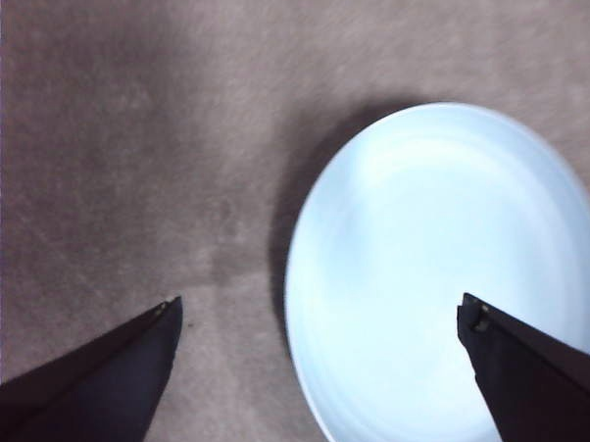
Query: How much further along its pointing direction must the tool tip go to reach the level of the plate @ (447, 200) in cm? Roughly is fine.
Result: About 14 cm.
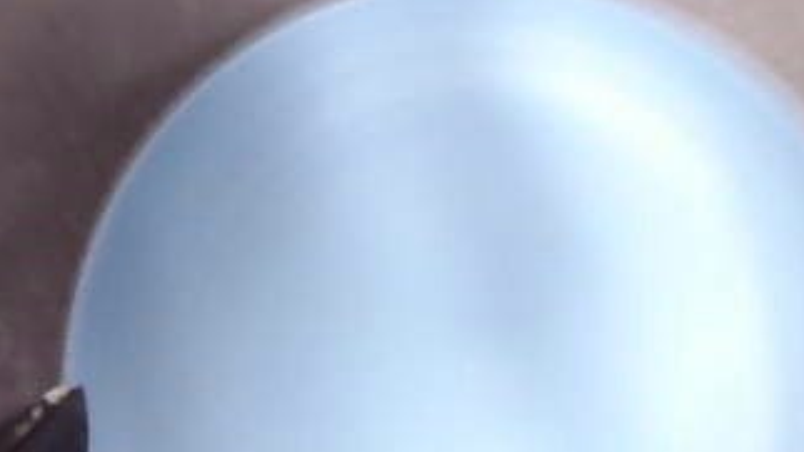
Query: How much further along its pointing direction must the tool tip go to reach the level of the plate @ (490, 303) in cm? Roughly is fine.
Result: About 15 cm.
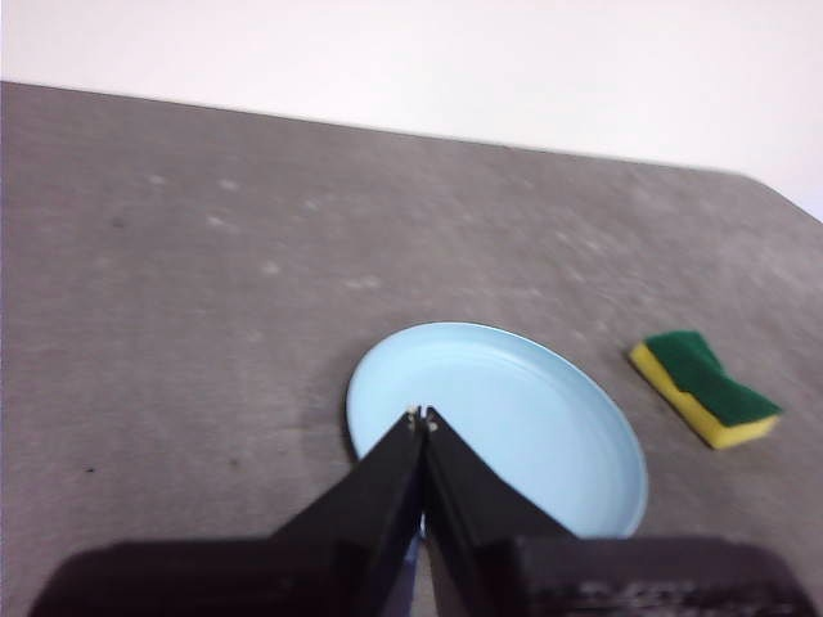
Query: How much further along its pointing direction must the tool tip go to reach the level of the plate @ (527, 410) in cm? Roughly is fine.
Result: About 27 cm.
